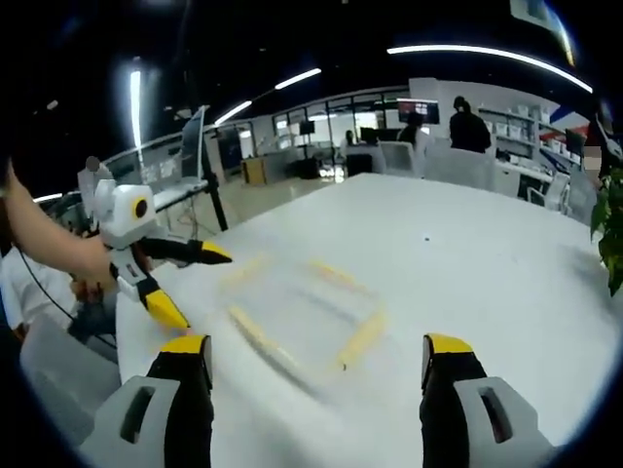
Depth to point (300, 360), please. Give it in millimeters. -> 207
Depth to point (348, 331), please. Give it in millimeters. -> 236
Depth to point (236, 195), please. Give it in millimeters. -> 4168
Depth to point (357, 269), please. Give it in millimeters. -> 346
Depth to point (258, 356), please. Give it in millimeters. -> 214
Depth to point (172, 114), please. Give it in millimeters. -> 3487
